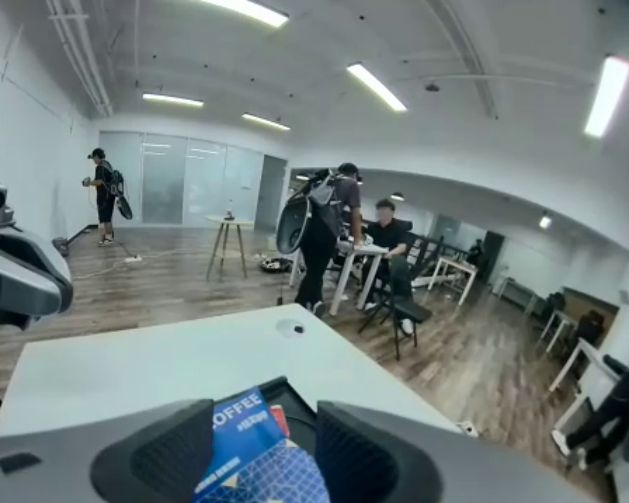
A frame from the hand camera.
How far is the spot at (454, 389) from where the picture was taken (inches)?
Somewhere near 55.4 in.
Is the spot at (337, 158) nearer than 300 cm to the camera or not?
No.
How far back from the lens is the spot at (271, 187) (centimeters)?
Maybe 613.8 cm.
